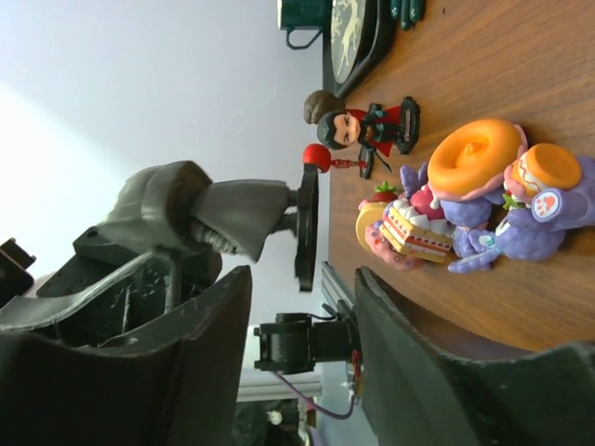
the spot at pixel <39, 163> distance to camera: 74.1 cm
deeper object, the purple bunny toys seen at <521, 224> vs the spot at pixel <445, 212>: the spot at pixel <445, 212>
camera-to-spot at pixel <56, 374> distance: 3.9 cm
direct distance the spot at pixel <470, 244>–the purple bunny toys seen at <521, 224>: 7.6 cm
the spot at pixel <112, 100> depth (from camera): 74.4 cm
